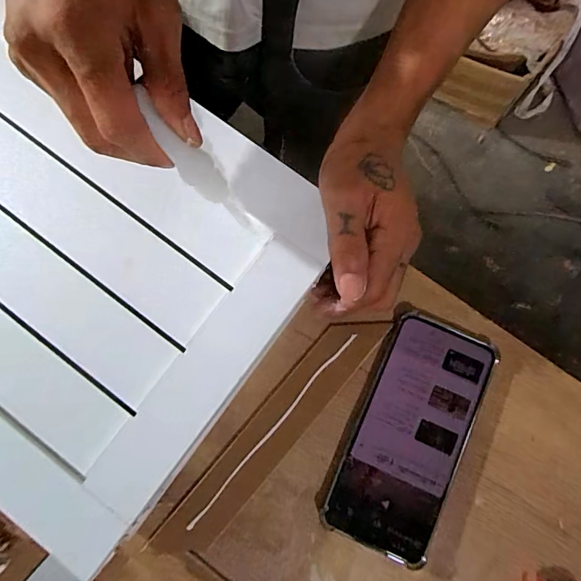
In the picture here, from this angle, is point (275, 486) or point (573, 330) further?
point (573, 330)

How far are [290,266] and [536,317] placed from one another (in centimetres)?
126.4

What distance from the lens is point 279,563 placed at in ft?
1.002

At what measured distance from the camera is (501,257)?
1.352 m

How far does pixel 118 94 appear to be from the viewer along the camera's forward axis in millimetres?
192

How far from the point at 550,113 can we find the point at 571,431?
133.2cm

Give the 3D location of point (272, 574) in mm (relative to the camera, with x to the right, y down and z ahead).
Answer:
(-13, 200, 304)

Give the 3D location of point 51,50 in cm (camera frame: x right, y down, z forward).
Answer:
(-9.9, -10.0, 17.8)

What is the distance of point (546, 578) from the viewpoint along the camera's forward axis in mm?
300

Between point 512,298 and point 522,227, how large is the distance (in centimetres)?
22.9

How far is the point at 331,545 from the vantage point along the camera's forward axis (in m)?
0.307

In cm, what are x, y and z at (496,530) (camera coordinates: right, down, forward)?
(14.9, 17.3, 31.0)

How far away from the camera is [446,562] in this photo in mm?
306

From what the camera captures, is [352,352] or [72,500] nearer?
[72,500]

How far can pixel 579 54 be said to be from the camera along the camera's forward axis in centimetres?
125.5

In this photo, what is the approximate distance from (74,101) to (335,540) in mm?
315

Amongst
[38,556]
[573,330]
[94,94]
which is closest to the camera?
[94,94]

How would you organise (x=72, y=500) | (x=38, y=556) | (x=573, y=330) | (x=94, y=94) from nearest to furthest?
(x=94, y=94), (x=72, y=500), (x=38, y=556), (x=573, y=330)

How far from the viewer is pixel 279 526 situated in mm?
310

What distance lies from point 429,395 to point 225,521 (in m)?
0.172

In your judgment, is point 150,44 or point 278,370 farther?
point 278,370

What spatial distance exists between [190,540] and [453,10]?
38.5 cm

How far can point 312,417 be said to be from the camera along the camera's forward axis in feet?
1.035
